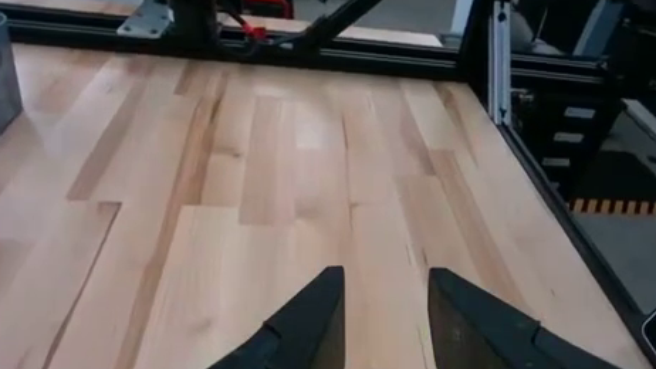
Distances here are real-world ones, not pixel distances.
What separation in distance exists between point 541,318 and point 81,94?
47.0cm

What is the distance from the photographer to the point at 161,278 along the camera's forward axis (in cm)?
30.0

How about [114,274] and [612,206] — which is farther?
[612,206]

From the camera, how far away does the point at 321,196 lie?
0.388 metres

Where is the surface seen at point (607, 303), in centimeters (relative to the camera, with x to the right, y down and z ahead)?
(20.4, 8.6, 32.2)

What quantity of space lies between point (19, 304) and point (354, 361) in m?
0.201

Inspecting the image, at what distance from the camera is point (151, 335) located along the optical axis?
0.266 metres

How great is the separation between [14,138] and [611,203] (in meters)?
2.097

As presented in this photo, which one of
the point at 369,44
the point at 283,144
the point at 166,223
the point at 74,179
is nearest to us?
the point at 166,223

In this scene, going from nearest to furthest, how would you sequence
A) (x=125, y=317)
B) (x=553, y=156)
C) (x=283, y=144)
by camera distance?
(x=125, y=317) → (x=283, y=144) → (x=553, y=156)

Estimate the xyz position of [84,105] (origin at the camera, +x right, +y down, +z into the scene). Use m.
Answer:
(-0.239, -0.077, 0.464)

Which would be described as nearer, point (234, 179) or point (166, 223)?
point (166, 223)

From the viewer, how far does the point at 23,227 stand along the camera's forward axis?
324 millimetres

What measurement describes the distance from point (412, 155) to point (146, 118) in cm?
26.2

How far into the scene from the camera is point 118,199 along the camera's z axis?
0.358 meters

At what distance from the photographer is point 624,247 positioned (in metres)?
1.670

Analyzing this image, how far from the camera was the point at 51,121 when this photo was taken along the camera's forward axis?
435 mm

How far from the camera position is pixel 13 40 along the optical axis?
0.557 m

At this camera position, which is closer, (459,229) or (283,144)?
(459,229)

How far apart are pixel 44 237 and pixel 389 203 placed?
0.257m

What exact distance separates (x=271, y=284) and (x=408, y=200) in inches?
5.84

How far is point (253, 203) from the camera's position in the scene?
0.371m

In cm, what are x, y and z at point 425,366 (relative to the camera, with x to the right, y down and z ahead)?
(5.8, 10.9, 26.7)
